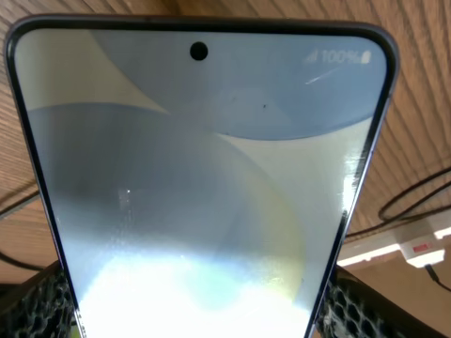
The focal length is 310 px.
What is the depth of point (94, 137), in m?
0.065
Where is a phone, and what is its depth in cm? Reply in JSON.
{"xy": [202, 120], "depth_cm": 6.2}
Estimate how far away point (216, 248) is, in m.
0.079
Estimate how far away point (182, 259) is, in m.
0.081
